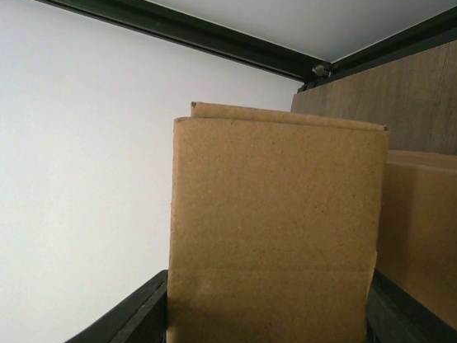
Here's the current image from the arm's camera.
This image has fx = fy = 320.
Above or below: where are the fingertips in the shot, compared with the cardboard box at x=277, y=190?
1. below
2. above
1. below

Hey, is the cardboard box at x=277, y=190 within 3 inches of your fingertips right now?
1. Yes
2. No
1. Yes

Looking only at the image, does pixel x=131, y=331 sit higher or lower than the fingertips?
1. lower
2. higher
1. lower

